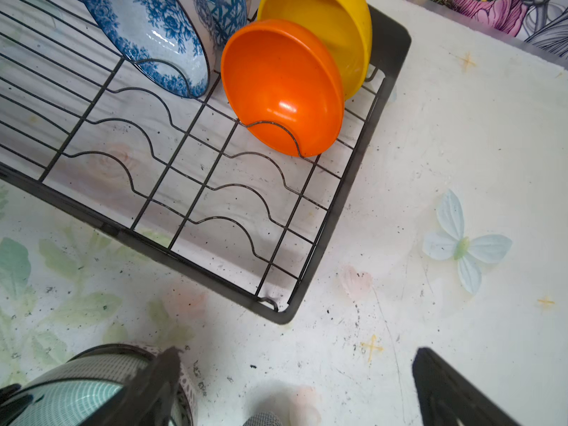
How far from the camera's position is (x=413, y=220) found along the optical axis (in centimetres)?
27.4

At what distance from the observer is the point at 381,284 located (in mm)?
258

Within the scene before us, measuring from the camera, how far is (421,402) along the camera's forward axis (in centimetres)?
8.1

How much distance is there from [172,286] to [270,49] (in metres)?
0.220

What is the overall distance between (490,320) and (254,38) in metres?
0.363

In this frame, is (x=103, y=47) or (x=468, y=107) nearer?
(x=103, y=47)

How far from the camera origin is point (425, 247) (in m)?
0.269

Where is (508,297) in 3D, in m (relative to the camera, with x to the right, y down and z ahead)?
(0.270, 0.095, 0.266)

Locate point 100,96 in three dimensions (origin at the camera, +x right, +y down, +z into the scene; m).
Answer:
(-0.189, -0.112, 0.266)

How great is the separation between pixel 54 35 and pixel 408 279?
452mm

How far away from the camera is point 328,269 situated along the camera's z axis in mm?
256

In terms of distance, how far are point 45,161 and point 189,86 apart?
0.157 meters

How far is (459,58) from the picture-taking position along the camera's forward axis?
0.321 m

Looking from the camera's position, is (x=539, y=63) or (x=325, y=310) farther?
(x=539, y=63)

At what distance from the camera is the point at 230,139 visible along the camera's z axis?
0.261 meters

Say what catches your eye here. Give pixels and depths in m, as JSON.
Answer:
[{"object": "yellow bowl", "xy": [335, 26], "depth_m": 0.215}, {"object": "white-and-blue floral bowl", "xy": [155, 36], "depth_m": 0.258}, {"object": "orange bowl", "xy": [284, 88], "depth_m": 0.230}]

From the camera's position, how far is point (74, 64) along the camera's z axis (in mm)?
270

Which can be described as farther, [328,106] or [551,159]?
[551,159]
